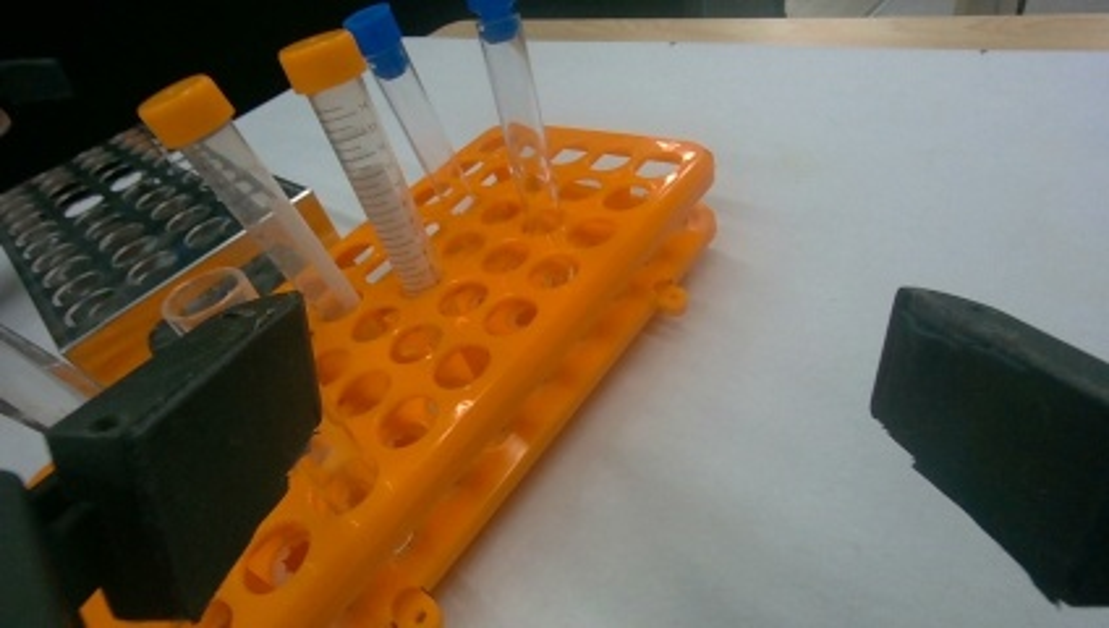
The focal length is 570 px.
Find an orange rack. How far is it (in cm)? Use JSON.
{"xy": [459, 370], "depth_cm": 17.3}
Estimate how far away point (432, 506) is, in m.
0.149
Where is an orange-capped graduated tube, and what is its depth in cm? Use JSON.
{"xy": [187, 111], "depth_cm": 15.0}
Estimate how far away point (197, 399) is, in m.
0.061
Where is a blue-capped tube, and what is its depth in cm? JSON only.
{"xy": [498, 27], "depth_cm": 17.5}
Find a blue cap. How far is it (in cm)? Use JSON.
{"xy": [372, 35], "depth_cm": 18.1}
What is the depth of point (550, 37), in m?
0.563
